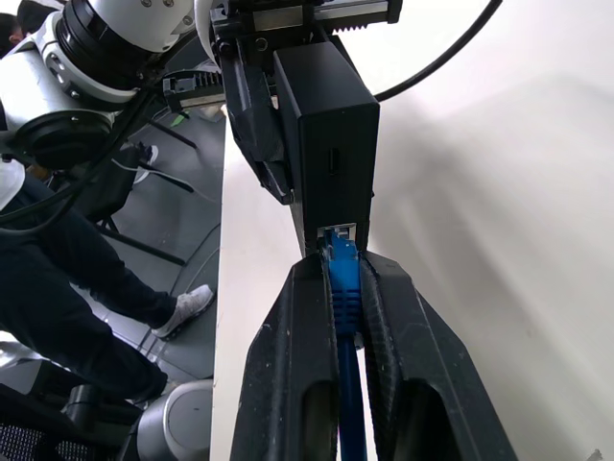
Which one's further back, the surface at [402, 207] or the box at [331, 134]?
The surface at [402, 207]

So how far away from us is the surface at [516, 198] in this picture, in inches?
8.1 in

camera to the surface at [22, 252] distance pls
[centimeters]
81.4 cm

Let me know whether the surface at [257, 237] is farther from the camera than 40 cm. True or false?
False

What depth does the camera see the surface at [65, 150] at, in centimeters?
23.6 cm

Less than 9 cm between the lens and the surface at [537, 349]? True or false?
False

